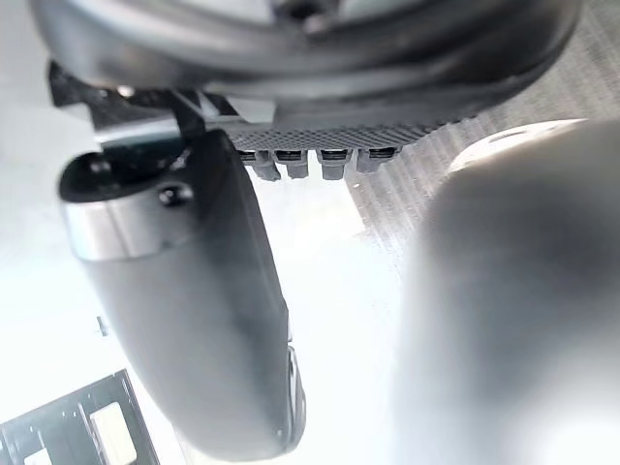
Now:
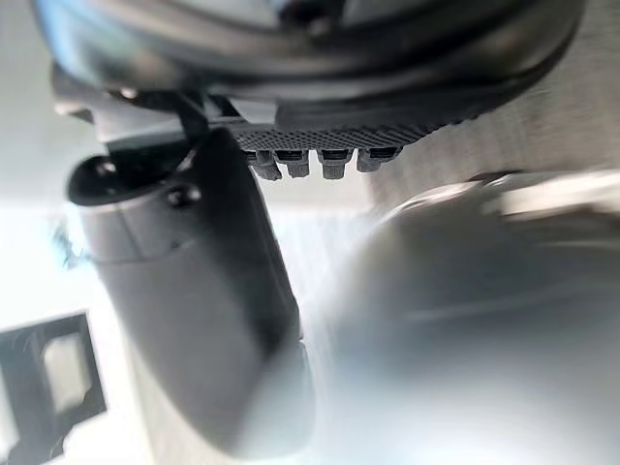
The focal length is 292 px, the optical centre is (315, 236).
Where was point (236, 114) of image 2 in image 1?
on the gripper
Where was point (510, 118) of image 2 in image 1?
[485, 119]
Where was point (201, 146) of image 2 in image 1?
on the gripper
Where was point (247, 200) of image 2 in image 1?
on the gripper
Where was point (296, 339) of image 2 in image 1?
on the gripper
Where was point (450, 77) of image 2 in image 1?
on the gripper
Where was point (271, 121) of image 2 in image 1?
on the gripper
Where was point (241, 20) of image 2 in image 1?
on the gripper
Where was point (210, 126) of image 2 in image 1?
on the gripper
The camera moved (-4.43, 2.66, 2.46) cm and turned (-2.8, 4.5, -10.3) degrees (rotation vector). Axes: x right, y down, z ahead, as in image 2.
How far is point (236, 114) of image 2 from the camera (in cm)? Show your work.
In image 1: it moves with the camera, so can't triangulate
Depth ≈ 5.4 cm
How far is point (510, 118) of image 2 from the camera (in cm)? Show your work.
In image 1: (485, 119)
Lens distortion: small
Corrected for the turn = (485, 119) rotated by (2.8, -4.5, 10.3) degrees = (477, 137)
Parallax in x = 477 - 510 = -33 px
Pixels from centre = 477 - 315 = 162 px
Depth = (focal length · move right - pixels from centre · move ahead) / parallax = (292 · (-4.43) - 162 · 2.46) / (-33) = (-1293.56 - 398.52) / (-33) = -1692.08 / (-33) = 51.3 cm
